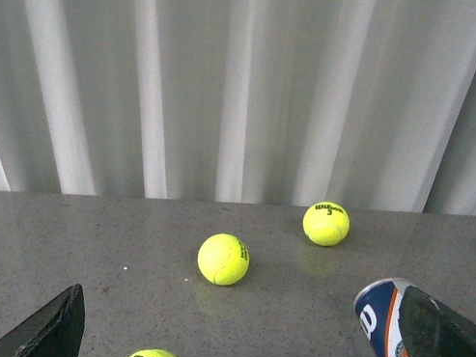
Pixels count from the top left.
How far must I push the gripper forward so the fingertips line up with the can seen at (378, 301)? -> 0.204 metres
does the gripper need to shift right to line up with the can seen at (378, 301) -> Yes
